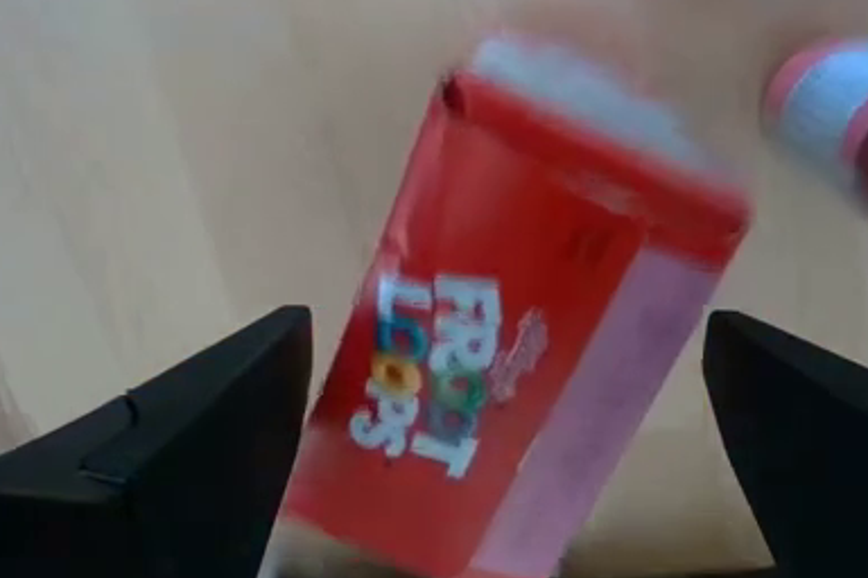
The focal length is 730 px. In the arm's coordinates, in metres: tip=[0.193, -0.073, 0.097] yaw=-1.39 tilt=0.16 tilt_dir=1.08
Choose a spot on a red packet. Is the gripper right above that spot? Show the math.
Red packet: at (570, 220)
Going straight down, the gripper lands at: (506, 339)
Offset right in the picture: about 0.008 m
Offset up in the picture: about 0.023 m
Picture right, in the arm's axes = (cos(yaw), sin(yaw)) = (cos(-1.39), sin(-1.39)) = (0.180, -0.984)
Picture up, in the arm's axes = (-sin(yaw), cos(yaw)) = (0.984, 0.180)
Move = offset right * picture right + offset up * picture up = 0.008 * (0.180, -0.984) + 0.023 * (0.984, 0.180) = (0.024, -0.004) m
Target = tip + move = (0.193, -0.073) + (0.024, -0.004) = (0.217, -0.077) m
Length of the move = sqrt(0.024^2 + (-0.004)^2) = 0.024 m
Lined up (within 0.02 m)? 0.024 >= 0.02, so no
